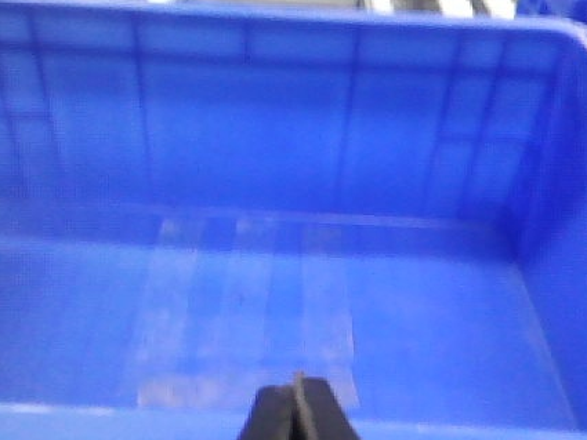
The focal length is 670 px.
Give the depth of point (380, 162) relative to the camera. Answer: About 0.457m
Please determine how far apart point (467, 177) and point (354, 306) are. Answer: About 0.122m
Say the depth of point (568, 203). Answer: About 0.395m
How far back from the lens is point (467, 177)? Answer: About 0.461m
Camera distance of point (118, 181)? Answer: About 0.472m
